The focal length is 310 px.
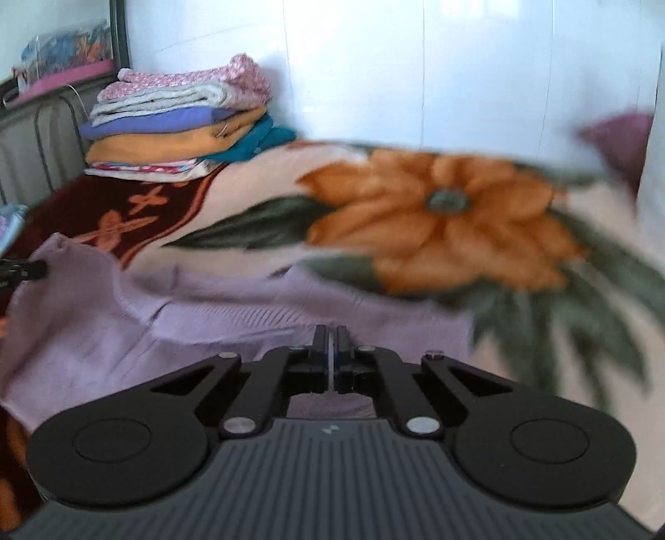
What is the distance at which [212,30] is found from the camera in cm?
61.6

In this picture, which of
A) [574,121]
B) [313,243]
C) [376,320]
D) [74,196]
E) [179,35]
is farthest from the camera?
[179,35]

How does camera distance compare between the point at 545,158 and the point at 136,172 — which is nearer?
the point at 136,172

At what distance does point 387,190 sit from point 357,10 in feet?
1.529

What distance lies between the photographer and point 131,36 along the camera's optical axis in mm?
626

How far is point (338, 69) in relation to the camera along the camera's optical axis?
2.144 ft

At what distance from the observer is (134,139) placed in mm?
573

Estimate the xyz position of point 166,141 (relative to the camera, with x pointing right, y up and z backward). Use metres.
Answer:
(-0.354, 0.255, -0.561)

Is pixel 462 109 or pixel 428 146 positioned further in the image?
pixel 428 146

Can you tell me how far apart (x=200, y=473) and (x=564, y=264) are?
17.31 inches

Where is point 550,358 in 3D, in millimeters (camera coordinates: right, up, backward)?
(188, -84, -209)

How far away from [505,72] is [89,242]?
3.088 feet

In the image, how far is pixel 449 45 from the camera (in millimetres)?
556

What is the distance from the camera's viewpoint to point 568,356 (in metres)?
0.206

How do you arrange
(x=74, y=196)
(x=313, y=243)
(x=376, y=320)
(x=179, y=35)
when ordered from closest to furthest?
(x=376, y=320)
(x=313, y=243)
(x=74, y=196)
(x=179, y=35)

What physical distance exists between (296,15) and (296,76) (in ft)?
0.548

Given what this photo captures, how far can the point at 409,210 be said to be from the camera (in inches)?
18.55

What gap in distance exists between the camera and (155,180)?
59.2cm

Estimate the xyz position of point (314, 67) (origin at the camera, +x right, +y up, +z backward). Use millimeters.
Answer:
(-45, 477, -661)

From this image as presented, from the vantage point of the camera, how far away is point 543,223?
41.9 centimetres

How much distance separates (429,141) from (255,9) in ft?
1.873

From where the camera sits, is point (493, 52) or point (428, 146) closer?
point (493, 52)

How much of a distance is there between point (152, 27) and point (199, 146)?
21.48 inches
